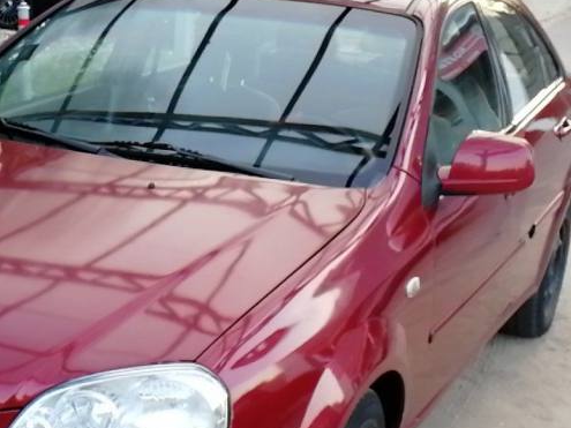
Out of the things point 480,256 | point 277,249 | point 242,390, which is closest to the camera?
point 242,390

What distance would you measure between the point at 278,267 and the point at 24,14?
5.23m

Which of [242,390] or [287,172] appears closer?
[242,390]

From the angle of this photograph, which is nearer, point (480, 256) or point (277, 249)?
point (277, 249)

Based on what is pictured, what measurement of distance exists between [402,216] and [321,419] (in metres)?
0.82

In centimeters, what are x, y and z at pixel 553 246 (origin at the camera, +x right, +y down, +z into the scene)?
(114, 14, 514)

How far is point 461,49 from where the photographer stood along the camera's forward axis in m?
4.06

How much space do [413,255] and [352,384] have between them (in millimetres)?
597

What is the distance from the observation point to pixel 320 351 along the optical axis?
2647 millimetres

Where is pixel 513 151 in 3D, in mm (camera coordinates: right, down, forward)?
(659, -179, 3494)

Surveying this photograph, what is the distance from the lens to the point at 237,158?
3343mm

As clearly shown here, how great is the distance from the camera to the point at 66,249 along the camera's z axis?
2.76 metres

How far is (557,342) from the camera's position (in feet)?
17.7

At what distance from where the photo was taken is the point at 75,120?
11.7ft

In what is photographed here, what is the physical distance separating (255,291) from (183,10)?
1551 millimetres

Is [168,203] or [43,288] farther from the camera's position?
[168,203]

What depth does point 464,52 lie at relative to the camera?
160 inches

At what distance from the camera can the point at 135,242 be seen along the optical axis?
2811 mm

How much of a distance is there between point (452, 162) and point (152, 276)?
3.90 ft

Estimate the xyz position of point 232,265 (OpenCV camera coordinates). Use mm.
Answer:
(-127, 124, 2760)

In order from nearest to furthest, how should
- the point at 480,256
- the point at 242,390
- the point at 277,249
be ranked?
1. the point at 242,390
2. the point at 277,249
3. the point at 480,256

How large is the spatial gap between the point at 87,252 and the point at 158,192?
1.38ft

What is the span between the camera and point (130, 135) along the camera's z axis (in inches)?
137
